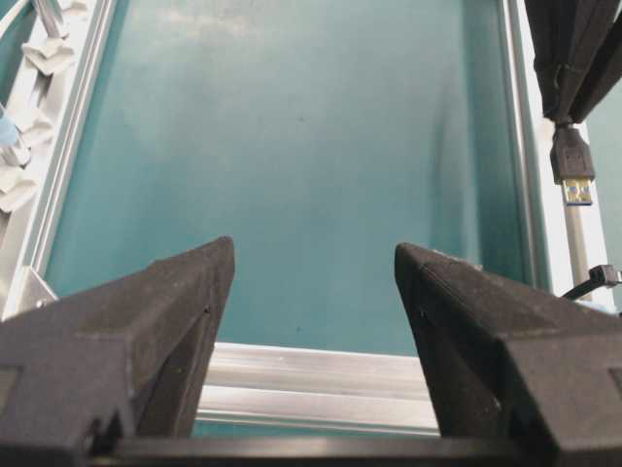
The estimated depth of the spot at (140, 108) from the camera is 35 centimetres.
The estimated depth of the spot at (70, 440) from the camera is 8 centimetres.
The estimated depth of the spot at (374, 225) from the camera is 32 centimetres.
The estimated depth of the spot at (57, 273) from the camera is 30 centimetres.
The estimated depth of the spot at (456, 253) from the camera is 32 centimetres.
The estimated depth of the spot at (110, 34) from the camera is 36 centimetres.
The spot at (444, 409) is at a depth of 13 centimetres.
